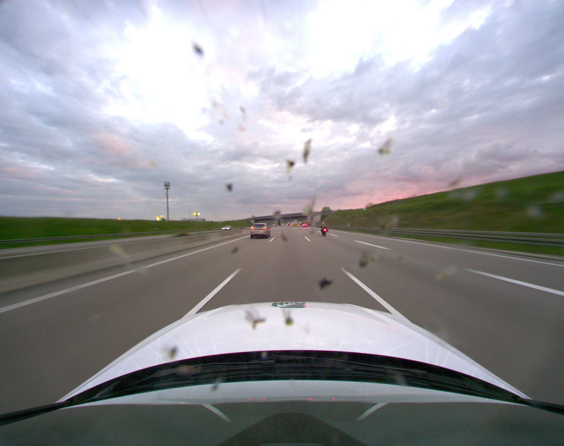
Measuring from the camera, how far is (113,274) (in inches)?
272

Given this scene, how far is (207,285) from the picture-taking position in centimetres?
554

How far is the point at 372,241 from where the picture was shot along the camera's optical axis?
57.4ft

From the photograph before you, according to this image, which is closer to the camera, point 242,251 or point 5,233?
point 242,251

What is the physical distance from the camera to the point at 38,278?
5.55m

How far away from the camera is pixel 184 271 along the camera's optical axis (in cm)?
734

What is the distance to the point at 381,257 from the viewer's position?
941cm

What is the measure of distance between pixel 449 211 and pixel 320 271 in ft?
72.6

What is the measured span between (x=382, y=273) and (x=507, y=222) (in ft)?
49.4

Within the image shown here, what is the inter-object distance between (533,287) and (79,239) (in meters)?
35.6

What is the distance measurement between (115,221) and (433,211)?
5187 cm

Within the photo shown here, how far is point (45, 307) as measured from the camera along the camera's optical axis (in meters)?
4.17

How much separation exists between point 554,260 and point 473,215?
11.9 m

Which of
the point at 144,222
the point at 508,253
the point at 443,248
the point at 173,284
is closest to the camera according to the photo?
the point at 173,284

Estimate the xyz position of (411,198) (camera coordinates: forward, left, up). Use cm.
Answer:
(5283, -3149, 567)

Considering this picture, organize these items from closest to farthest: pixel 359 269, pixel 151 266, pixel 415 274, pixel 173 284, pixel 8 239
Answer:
pixel 173 284
pixel 415 274
pixel 359 269
pixel 151 266
pixel 8 239

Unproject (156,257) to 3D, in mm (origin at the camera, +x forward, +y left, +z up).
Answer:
(10229, 6275, -1732)

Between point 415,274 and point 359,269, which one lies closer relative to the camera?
point 415,274

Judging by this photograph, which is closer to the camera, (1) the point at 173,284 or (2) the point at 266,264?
(1) the point at 173,284

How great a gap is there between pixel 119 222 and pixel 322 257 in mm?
45602

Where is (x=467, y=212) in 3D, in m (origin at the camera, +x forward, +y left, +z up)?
(19.66, -16.87, 0.87)

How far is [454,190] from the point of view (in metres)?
41.1

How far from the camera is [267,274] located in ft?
21.5
